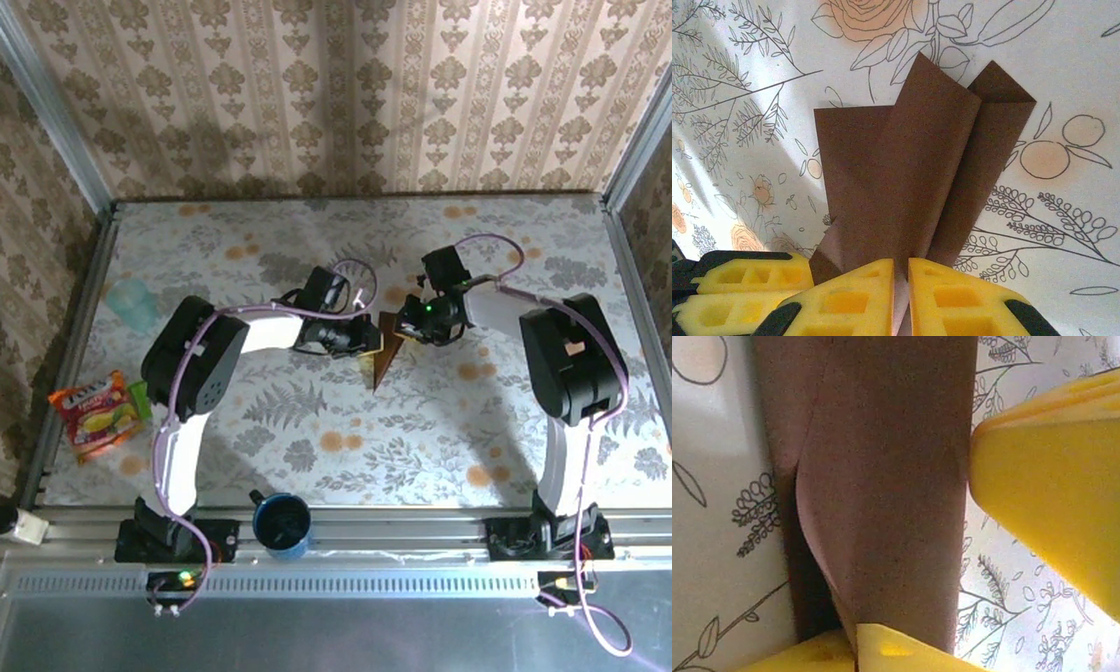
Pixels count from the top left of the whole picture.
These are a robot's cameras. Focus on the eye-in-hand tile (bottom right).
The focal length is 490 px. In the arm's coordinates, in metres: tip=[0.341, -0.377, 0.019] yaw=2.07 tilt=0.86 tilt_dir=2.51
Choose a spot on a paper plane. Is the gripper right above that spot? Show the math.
Paper plane: pixel (881, 423)
Going straight down, the gripper lands at: (841, 642)
Error right in the picture: about 0.007 m
Error up in the picture: about 0.044 m
Picture right, in the arm's axes = (cos(yaw), sin(yaw)) = (cos(2.07), sin(2.07)) = (-0.479, 0.878)
Picture up, in the arm's axes = (-sin(yaw), cos(yaw)) = (-0.878, -0.479)
Move = error right * picture right + error up * picture up = 0.007 * (-0.479, 0.878) + 0.044 * (-0.878, -0.479) = (-0.042, -0.015) m
Goal = tip + move = (0.341, -0.377) + (-0.042, -0.015) = (0.299, -0.392) m
Length of the move = sqrt((-0.042)^2 + (-0.015)^2) = 0.045 m
Lined up (within 0.02 m)? 0.045 >= 0.02, so no
